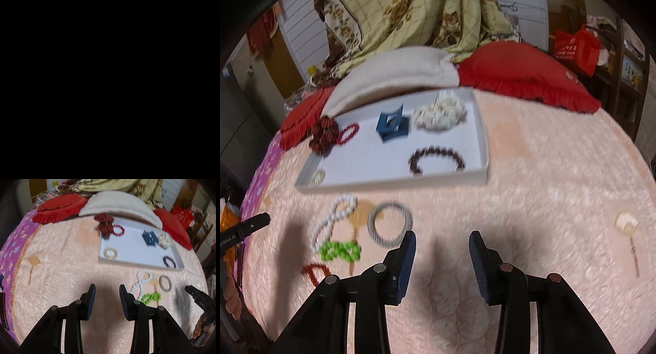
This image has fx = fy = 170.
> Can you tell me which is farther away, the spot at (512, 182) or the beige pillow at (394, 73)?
the beige pillow at (394, 73)
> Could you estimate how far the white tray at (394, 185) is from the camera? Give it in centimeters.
20.4 cm
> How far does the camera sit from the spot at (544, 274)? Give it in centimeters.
13.0 cm
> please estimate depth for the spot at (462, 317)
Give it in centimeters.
12.7 cm
